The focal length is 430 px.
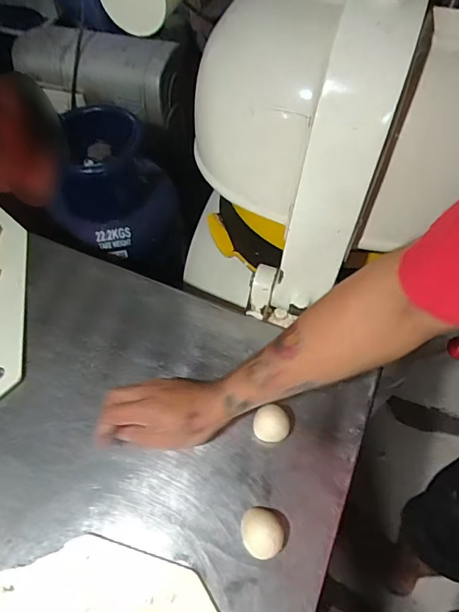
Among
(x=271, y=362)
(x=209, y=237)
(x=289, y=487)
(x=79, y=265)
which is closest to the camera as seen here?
(x=271, y=362)

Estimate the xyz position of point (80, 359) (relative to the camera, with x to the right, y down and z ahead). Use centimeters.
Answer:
(-20.1, 7.2, 58.5)

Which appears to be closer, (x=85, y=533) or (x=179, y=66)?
(x=85, y=533)

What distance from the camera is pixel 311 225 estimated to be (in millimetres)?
511

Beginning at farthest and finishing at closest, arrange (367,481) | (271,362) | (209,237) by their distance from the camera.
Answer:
(367,481) > (209,237) > (271,362)

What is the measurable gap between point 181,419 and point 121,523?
0.13m

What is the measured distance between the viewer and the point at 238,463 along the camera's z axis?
0.51 meters

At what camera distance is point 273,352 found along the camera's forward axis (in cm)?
44.7

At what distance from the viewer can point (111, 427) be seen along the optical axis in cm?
47.7

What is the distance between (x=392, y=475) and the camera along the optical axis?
1.26 metres

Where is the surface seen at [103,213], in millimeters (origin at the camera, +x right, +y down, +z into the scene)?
(-256, -189, 882)

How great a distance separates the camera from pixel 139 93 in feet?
3.31

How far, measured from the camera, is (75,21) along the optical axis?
1.14m

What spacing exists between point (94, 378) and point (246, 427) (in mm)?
207

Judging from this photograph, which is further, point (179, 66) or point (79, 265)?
point (179, 66)

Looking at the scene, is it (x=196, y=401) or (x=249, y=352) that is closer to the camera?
(x=196, y=401)

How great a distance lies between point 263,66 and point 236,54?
0.114 feet

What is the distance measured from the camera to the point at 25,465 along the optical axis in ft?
1.67

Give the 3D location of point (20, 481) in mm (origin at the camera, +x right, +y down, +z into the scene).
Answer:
(-241, 202, 500)

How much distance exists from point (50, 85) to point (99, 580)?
1063 millimetres

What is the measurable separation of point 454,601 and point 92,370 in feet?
3.64

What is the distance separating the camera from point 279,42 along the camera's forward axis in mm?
503

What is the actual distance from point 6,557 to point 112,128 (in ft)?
2.46
